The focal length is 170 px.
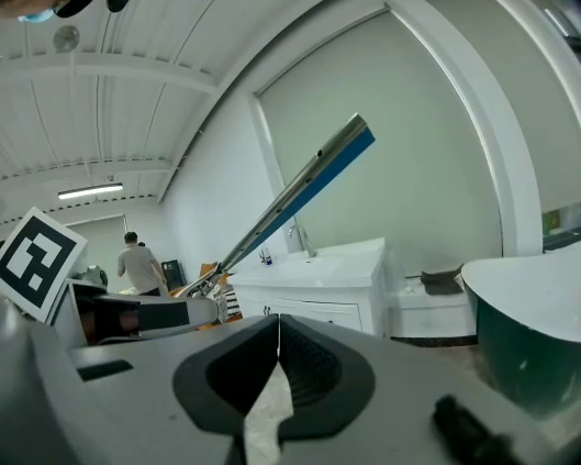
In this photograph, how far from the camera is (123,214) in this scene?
117.23 inches

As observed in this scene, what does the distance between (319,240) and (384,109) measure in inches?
45.92

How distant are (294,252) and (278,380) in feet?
3.53

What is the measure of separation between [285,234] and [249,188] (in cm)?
60.4

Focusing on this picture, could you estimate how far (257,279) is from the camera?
3.321ft

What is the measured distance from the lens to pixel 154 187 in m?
3.27

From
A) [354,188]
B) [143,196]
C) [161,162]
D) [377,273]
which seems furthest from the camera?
[143,196]

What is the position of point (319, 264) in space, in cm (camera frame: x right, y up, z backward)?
(18.0, -19.9, -102.7)

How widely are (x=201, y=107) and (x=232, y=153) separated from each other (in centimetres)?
83.8

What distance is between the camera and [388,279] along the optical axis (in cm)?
103.2

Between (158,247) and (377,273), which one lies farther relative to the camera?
(158,247)

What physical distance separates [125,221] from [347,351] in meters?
5.03

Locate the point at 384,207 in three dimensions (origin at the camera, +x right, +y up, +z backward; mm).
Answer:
(682, 182, -1115)

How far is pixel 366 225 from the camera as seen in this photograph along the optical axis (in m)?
1.22

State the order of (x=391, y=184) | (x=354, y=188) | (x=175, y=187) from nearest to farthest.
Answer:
1. (x=391, y=184)
2. (x=354, y=188)
3. (x=175, y=187)

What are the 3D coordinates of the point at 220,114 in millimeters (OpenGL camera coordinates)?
(-860, 1486, -1723)

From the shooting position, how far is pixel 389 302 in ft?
3.36

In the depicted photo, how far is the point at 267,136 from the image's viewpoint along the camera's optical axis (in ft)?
5.11

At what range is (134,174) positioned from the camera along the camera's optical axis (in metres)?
2.42

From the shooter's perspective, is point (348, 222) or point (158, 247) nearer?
point (348, 222)

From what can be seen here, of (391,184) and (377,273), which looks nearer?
(377,273)

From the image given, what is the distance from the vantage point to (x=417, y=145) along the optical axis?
0.90 metres

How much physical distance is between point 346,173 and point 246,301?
1.25 meters
